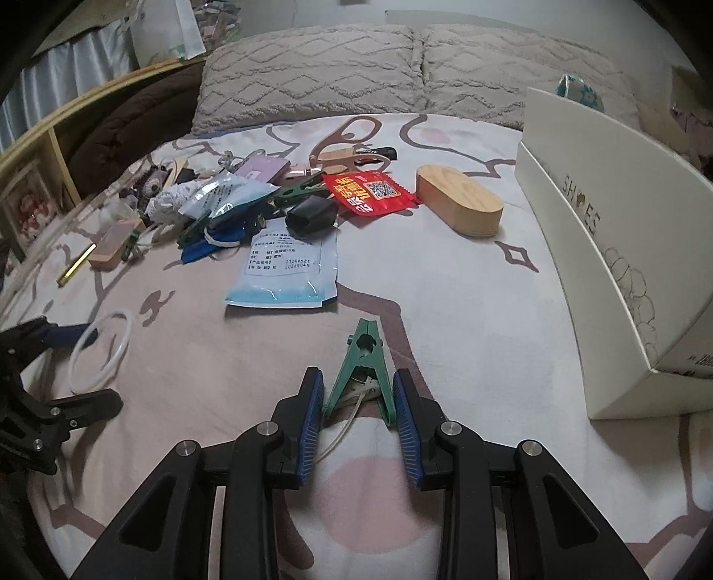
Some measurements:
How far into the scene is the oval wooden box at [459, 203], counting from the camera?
roughly 17.3 cm
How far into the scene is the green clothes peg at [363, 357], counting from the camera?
roughly 11.8 cm
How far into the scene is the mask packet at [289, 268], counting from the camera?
roughly 16.2 cm
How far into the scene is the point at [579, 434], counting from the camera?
roughly 8.6 cm
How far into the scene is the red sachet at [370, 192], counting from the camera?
roughly 21.0 cm
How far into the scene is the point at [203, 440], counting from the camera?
roughly 9.8 cm
